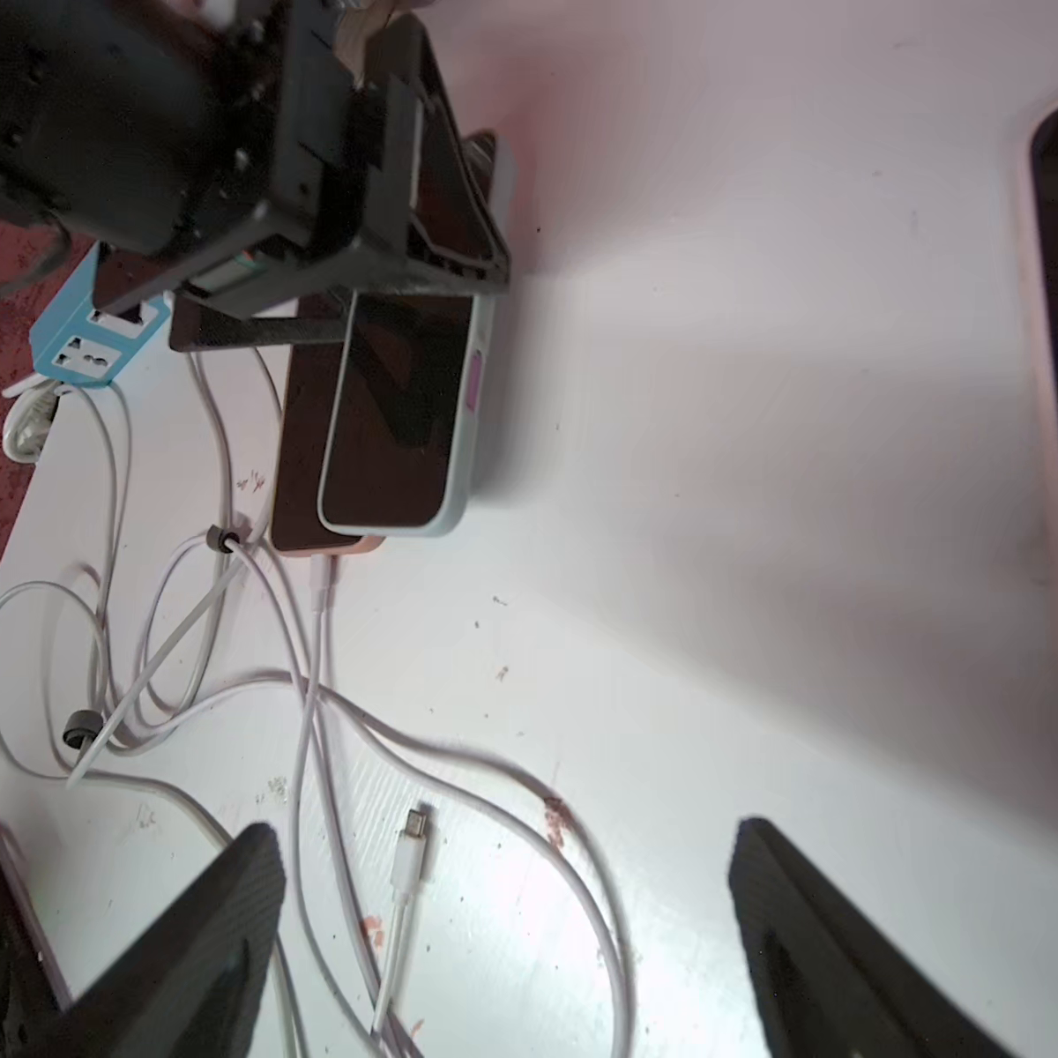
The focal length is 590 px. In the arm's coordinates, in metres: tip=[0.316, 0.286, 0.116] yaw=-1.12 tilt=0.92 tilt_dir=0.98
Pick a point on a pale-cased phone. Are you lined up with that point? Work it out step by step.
Pale-cased phone: pixel (396, 431)
Going straight down, the gripper lands at: (695, 793)
Error right in the picture ≈ -0.090 m
Error up in the picture ≈ 0.117 m
Picture right, in the arm's axes = (cos(yaw), sin(yaw)) = (cos(-1.12), sin(-1.12)) = (0.436, -0.900)
Picture up, in the arm's axes = (-sin(yaw), cos(yaw)) = (0.900, 0.436)
Move = error right * picture right + error up * picture up = -0.090 * (0.436, -0.900) + 0.117 * (0.900, 0.436) = (0.066, 0.132) m
Target = tip + move = (0.316, 0.286) + (0.066, 0.132) = (0.382, 0.418) m
Distance to move = sqrt(0.066^2 + 0.132^2) = 0.148 m
Lined up (within 0.02 m)? 0.148 >= 0.02, so no
